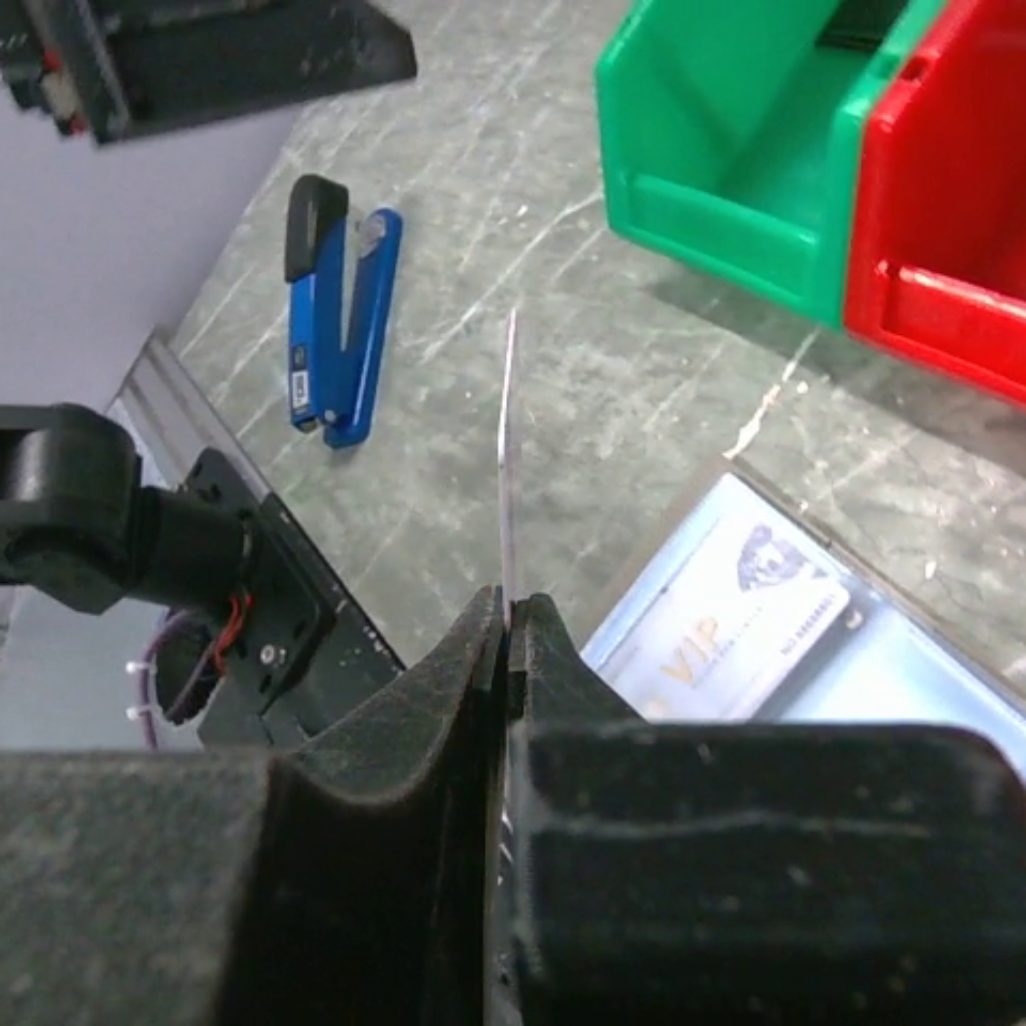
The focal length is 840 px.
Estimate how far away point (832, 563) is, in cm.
27.3
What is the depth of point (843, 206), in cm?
24.2
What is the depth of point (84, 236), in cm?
62.1
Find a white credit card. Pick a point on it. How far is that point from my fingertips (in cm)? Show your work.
Where the fingertips would meet: pixel (530, 602), depth ≈ 14.9 cm
White credit card: pixel (749, 603), depth ≈ 28.3 cm
Forward = object depth − fingertip depth = 28.3 − 14.9 = 13.4 cm
Right of the fingertips ≈ 7.1 cm
Down from the fingertips ≈ 1.6 cm
Distance = √(forward² + right² + down²) = √(13.4² + 7.1² + 1.6²) = 15.2 cm
